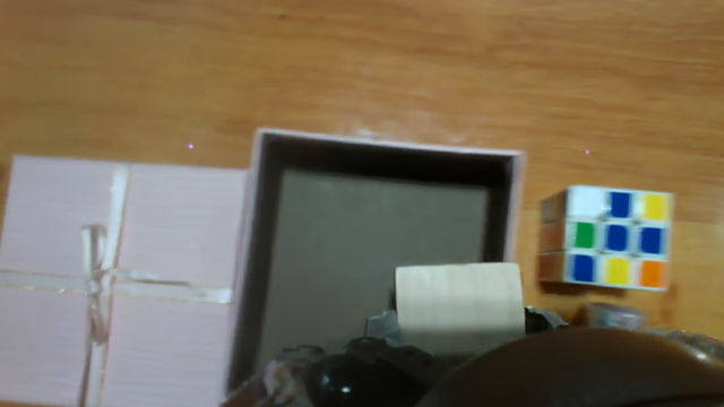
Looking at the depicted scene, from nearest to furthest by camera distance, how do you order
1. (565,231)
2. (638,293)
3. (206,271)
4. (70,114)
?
(565,231) → (206,271) → (638,293) → (70,114)

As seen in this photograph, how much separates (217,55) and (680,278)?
349mm

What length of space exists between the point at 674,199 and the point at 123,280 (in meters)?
0.36

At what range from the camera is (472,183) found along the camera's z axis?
0.35m

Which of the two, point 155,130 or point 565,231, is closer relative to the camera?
point 565,231

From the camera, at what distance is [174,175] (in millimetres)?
321

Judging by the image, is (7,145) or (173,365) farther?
(7,145)

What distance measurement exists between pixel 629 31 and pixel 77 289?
400mm

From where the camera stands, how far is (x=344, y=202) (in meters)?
0.35

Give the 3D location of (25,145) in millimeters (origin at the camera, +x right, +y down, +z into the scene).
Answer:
(-240, -43, 359)

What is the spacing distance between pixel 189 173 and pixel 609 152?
277 mm

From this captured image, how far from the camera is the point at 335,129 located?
0.35m

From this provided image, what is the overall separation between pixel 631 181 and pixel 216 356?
0.29m

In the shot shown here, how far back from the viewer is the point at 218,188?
31.9cm

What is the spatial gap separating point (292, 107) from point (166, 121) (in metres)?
0.09

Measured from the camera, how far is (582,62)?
1.166ft

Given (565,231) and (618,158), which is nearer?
(565,231)

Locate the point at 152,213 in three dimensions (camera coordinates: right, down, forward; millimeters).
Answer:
(-135, 4, 319)

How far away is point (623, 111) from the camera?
35.1 cm

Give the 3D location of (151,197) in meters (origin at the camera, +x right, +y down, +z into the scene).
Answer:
(-0.136, -0.006, 0.320)

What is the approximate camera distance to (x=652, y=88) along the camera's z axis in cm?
35.2

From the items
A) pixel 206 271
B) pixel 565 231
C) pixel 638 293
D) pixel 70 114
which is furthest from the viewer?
pixel 70 114

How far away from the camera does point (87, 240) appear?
31.7cm
